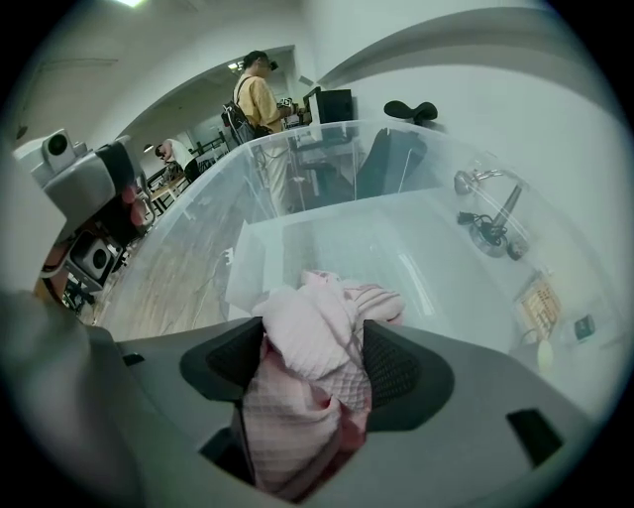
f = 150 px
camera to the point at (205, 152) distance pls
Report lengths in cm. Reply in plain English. Measured from the camera, the point at (205, 152) is 340.9 centimetres away.
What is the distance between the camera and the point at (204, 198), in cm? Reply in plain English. Looking through the camera, the point at (204, 198) is about 19.3 centimetres away.
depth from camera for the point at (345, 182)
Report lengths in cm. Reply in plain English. The range from the camera to the point at (345, 182) is 45.4 centimetres.
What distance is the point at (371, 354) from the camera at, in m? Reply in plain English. The z-distance from the camera to the point at (371, 354) is 0.072 metres.
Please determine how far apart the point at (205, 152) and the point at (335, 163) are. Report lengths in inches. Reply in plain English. Between the point at (205, 152) and the point at (335, 163), the distance is 201.2 inches.
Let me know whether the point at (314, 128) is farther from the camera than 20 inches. Nope
